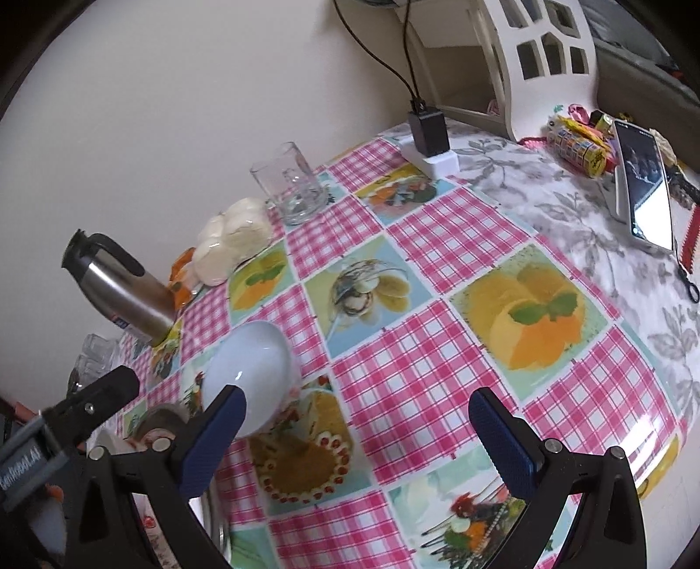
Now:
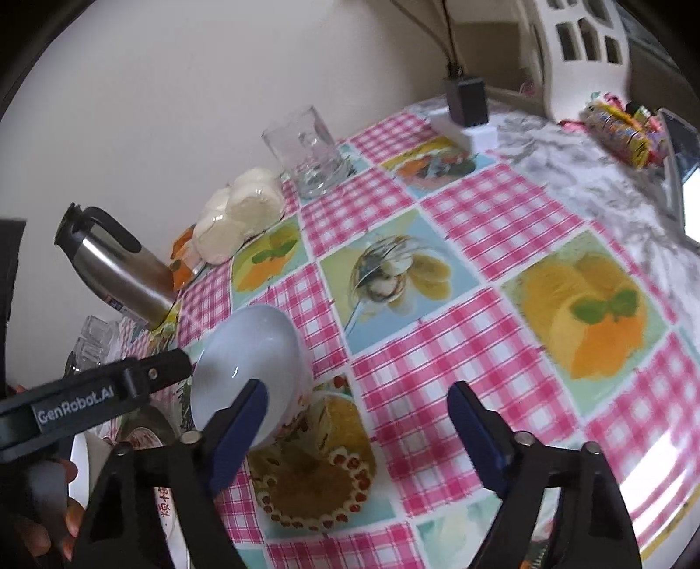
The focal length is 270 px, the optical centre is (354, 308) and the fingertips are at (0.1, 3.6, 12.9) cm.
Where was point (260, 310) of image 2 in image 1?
[257, 326]
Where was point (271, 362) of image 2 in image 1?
[267, 367]
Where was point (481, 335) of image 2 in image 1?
[433, 338]
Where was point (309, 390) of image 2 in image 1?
[297, 388]
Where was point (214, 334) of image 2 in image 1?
[217, 347]
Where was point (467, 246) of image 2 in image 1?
[424, 265]
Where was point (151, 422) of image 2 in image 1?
[166, 424]
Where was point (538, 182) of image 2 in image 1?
[492, 203]
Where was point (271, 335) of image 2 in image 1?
[268, 345]
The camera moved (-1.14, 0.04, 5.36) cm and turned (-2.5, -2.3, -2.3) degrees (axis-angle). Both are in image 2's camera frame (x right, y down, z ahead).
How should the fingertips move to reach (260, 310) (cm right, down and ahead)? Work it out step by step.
In image 1: (257, 326)
Lens distortion: too large to triangulate
Depth ≈ 20.0 cm
Right of the camera ≈ -7.3 cm
Down from the camera ≈ 0.2 cm
From the fingertips = (right, down, depth) - fingertips = (-7.3, 0.2, 20.0) - (0.1, 3.6, 12.9) = (-7.4, -3.4, 7.1) cm
Would closing now pinch that exact spot? no
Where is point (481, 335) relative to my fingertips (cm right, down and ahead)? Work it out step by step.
In image 1: (433, 338)
Lens distortion: too large to triangulate
Depth ≈ 17.0 cm
Right of the camera ≈ 8.7 cm
Down from the camera ≈ 1.8 cm
From the fingertips = (right, down, depth) - fingertips = (8.7, 1.8, 17.0) - (0.1, 3.6, 12.9) = (8.6, -1.8, 4.1) cm
Would closing now pinch that exact spot? no
